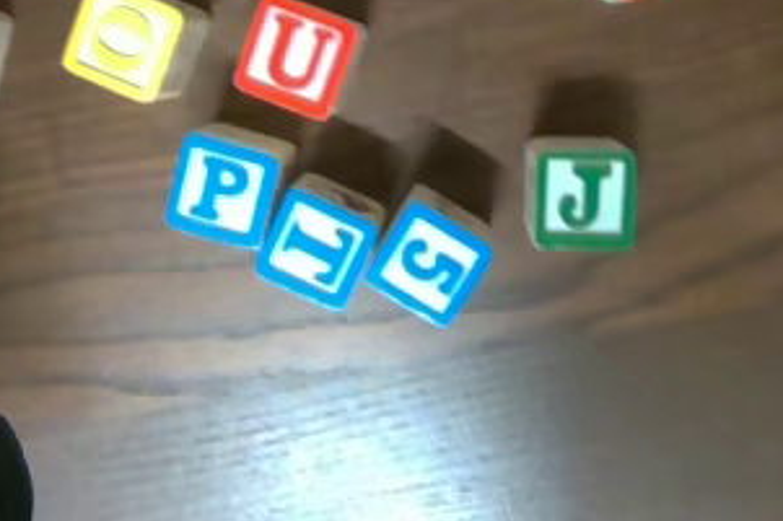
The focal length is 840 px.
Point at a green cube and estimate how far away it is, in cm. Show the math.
Location: (582, 169)
Edges: (582, 138), (582, 250)
Size in pixels = 250 − 138 = 112 px
True size ≈ 3.4 cm
Depth = focal length × true size / size in pixels = 840 × 3.4 / 112 = 25.5 cm
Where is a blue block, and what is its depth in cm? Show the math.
Location: (434, 260)
Edges: (387, 237), (474, 289)
Size in pixels = √((474 − 387)² + (289 − 237)²) = 101 px
True size ≈ 3.1 cm
Depth = focal length × true size / size in pixels = 840 × 3.1 / 101 = 25.8 cm
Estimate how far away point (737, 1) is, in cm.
27.3
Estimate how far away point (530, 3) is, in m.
0.275
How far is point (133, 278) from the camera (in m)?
0.292
